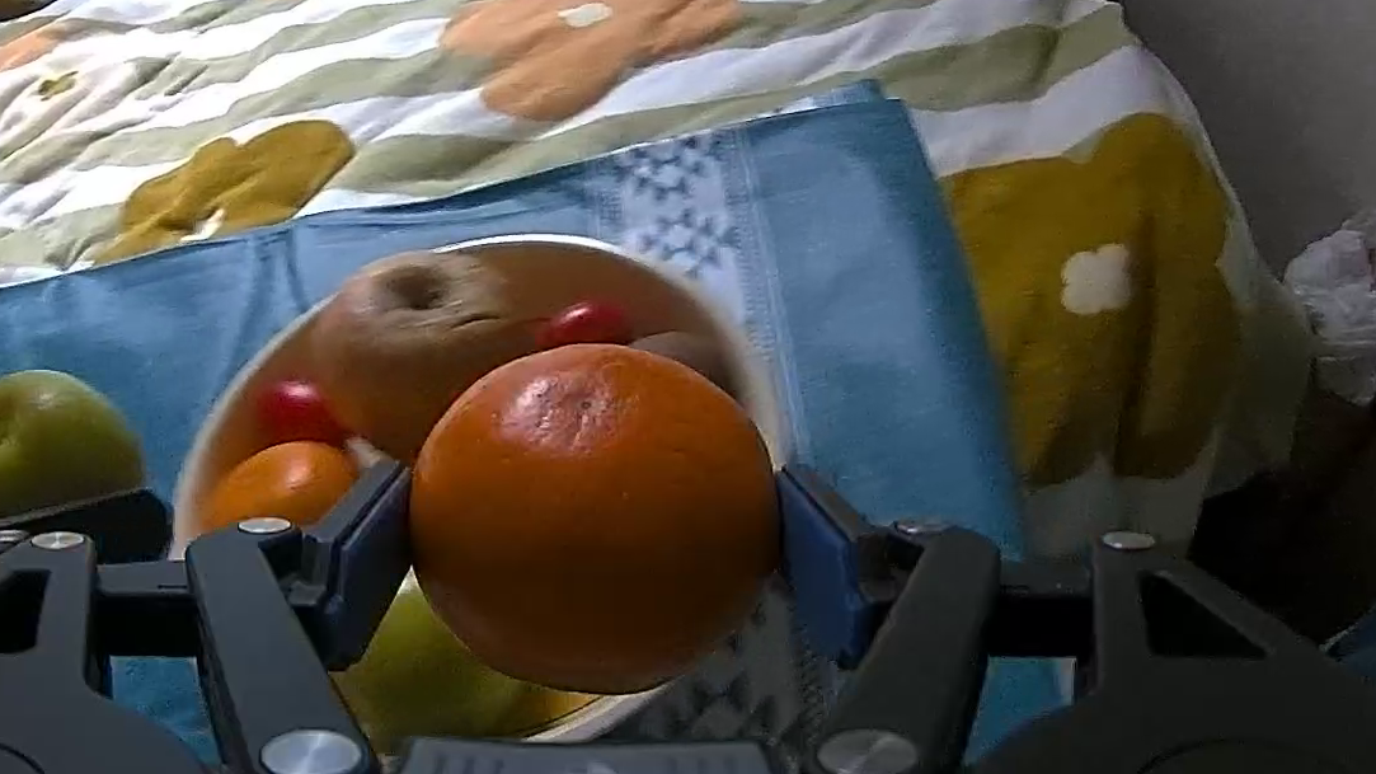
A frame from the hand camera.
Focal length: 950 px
Operator: If I'm facing the camera, should I look to my left or right of the orange seen at (590, 498) to find the green apple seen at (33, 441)?
Robot: right
Operator: If someone pokes the right side of the orange seen at (590, 498) from the camera's perspective, does it slide closer or farther with respect to the green apple?
Robot: closer
Operator: Rebuilding this photo as paper cutout layers, should the orange seen at (590, 498) be placed behind the green apple?
Robot: no
Operator: Which wording, closer to or farther from, turns 'the green apple is ___ the lens than the orange seen at (590, 498)' into a correct statement?
Robot: farther from
